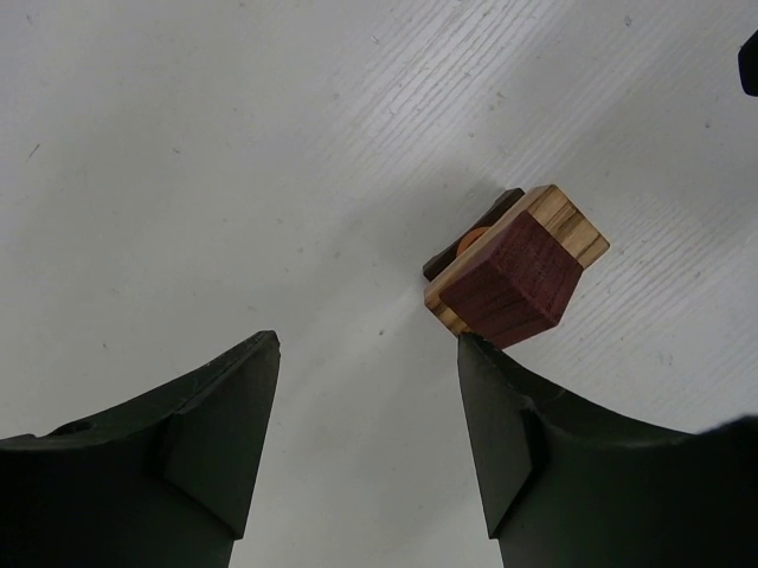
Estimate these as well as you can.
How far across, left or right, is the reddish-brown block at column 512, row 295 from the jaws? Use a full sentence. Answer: With respect to the gripper tips, the lateral displacement of the reddish-brown block at column 512, row 295 is 4.5 centimetres right.
